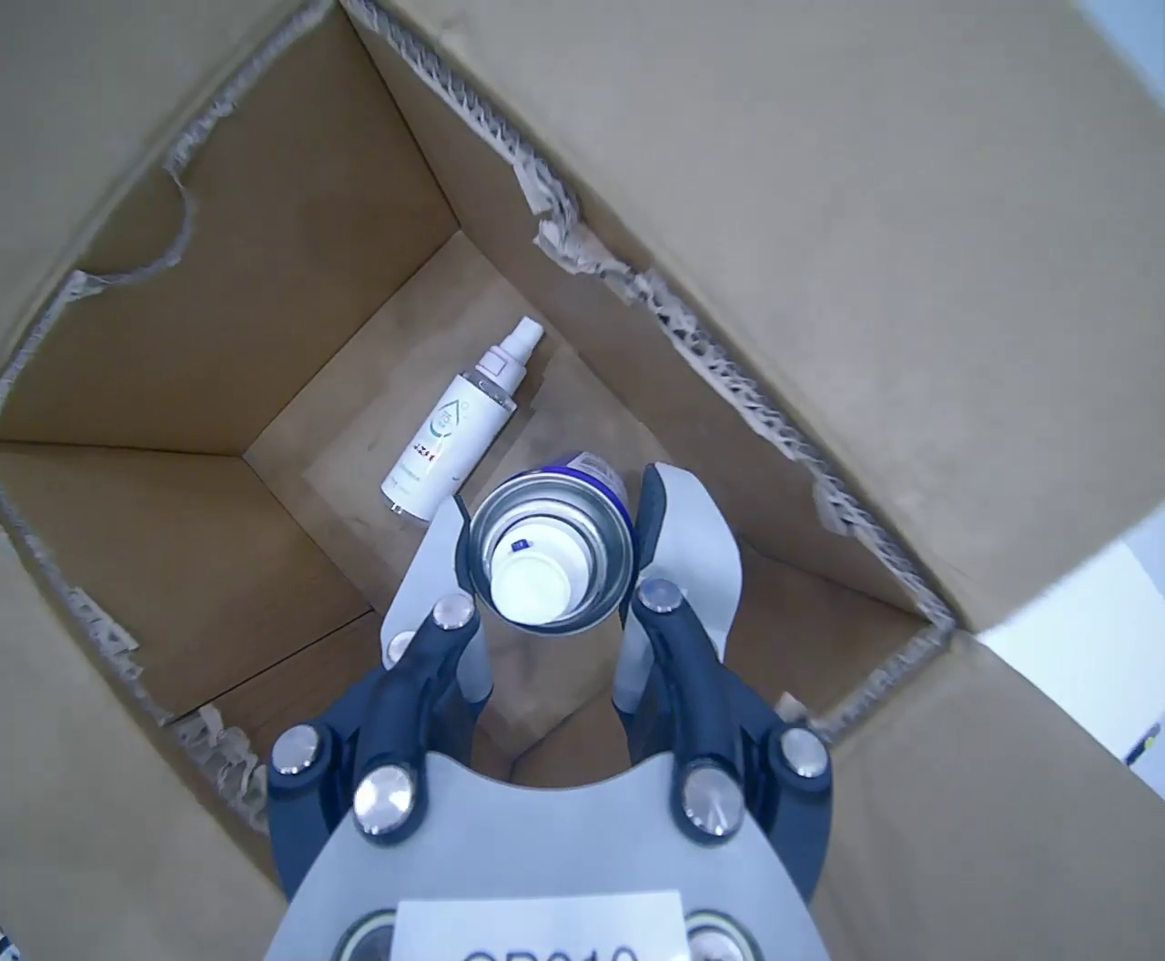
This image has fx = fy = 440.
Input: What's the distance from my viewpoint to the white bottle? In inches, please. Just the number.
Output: 10
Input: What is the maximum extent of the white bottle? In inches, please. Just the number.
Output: 6
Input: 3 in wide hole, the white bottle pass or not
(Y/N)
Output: Y.
